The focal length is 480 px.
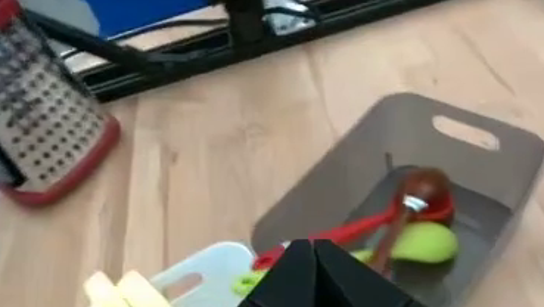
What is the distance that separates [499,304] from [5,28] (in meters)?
0.51

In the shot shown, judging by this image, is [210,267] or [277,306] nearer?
[277,306]

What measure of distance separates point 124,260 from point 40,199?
5.97 inches

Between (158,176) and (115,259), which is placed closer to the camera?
(115,259)

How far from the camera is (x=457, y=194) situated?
16.74 inches

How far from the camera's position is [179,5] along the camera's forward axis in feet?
7.62

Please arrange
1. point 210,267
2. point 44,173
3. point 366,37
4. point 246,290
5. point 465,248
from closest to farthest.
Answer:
point 246,290 → point 210,267 → point 465,248 → point 44,173 → point 366,37

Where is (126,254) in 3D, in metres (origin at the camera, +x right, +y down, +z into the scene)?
(-0.147, 0.101, 0.472)

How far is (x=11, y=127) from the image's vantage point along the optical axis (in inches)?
19.60

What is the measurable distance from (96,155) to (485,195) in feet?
1.40

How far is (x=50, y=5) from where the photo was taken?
298.7 centimetres

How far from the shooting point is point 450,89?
525 mm

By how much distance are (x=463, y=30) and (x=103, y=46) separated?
457 millimetres

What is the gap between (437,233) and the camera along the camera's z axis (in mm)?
369

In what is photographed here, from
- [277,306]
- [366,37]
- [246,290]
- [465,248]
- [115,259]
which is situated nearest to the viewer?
[277,306]

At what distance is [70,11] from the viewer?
2836mm

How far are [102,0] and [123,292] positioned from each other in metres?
2.22

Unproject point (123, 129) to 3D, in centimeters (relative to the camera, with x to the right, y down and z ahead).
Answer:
(-19.5, -3.1, 62.4)

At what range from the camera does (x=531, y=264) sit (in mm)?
364

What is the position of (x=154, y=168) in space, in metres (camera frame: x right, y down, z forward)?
(-0.137, 0.018, 0.554)

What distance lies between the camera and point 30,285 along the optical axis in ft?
1.55

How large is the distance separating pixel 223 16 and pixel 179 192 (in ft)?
1.15
